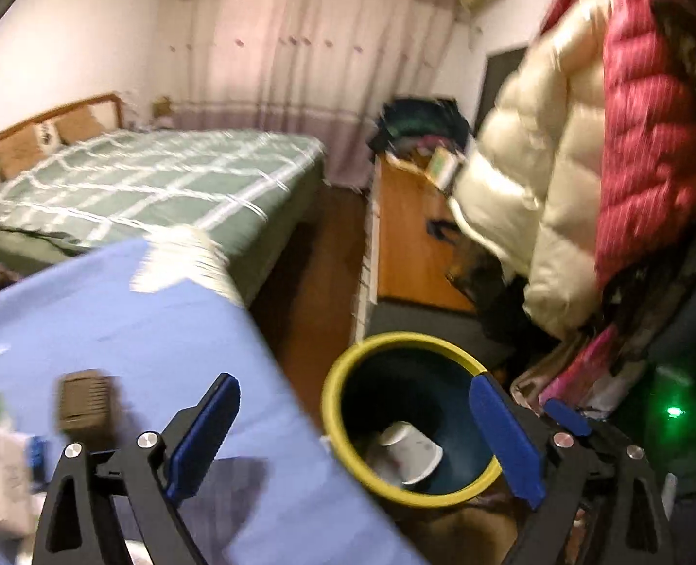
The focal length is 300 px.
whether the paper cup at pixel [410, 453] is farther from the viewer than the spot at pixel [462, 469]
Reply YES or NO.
YES.
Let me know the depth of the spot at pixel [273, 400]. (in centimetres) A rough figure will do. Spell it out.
Twenty-four centimetres.
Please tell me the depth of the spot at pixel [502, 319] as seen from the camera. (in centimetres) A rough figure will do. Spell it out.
Forty-eight centimetres.
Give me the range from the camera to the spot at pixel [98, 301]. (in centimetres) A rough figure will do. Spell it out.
Twenty-seven centimetres.
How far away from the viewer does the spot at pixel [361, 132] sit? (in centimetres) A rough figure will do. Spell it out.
Two hundred sixty-two centimetres.
